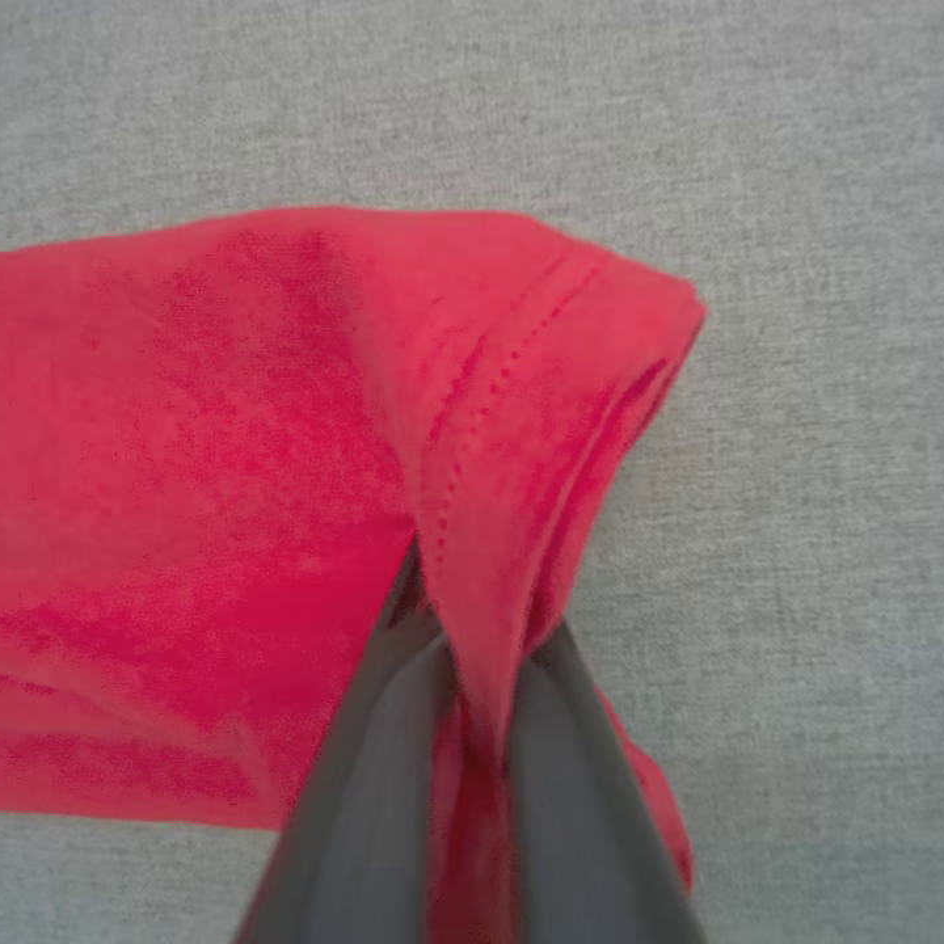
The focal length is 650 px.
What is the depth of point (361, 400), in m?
0.135
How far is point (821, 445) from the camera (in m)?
0.129
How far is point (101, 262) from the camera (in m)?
0.145
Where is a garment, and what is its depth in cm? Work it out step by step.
Position in the image: (30, 487)
Endpoints: (61, 811), (166, 231)
Size in the image = √((166 - 61)² + (811 - 231)²) = 589 px
Actual size ≈ 13.7 cm
Depth = focal length · actual size / size in the image = 650 · 13.7 / 589 = 15.1 cm
